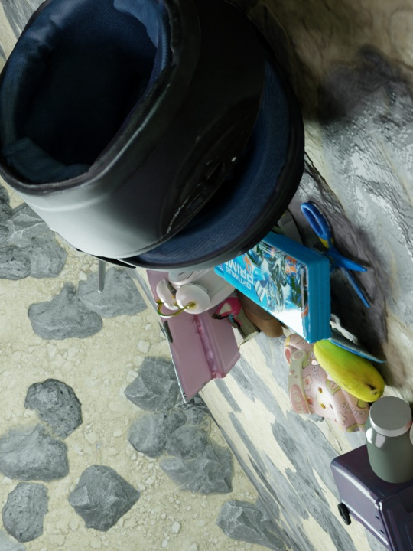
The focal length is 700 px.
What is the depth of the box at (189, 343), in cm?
114.6
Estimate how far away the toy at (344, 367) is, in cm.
79.4
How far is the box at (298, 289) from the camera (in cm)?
81.6
